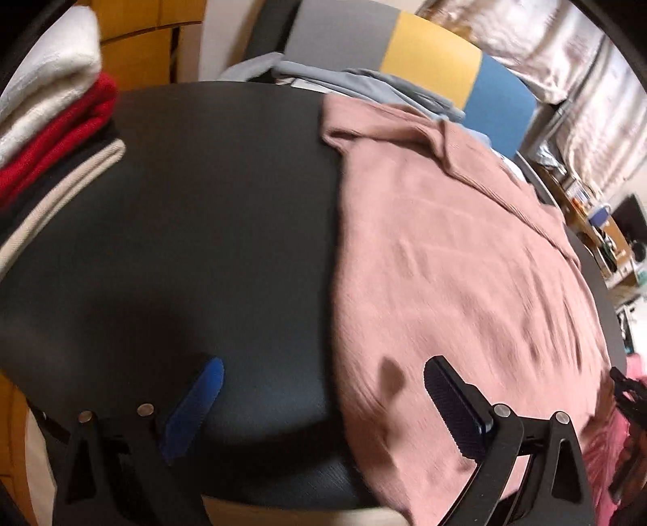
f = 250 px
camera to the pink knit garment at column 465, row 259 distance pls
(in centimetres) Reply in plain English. The pink knit garment at column 465, row 259 is at a depth of 18.2cm.
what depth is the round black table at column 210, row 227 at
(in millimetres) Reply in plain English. The range from the camera to the round black table at column 210, row 227 is 159mm.
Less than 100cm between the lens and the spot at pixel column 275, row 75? Yes
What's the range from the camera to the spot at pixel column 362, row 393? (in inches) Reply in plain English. In this image, the depth of the spot at pixel column 362, row 393 is roughly 4.5in.
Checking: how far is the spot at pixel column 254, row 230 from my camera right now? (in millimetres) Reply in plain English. The distance from the camera to the spot at pixel column 254, row 230 is 167mm.
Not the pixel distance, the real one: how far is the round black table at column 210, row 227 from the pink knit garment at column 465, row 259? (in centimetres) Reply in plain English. Measured in 3D, the distance from the round black table at column 210, row 227 to the pink knit garment at column 465, row 259 is 20.0cm.
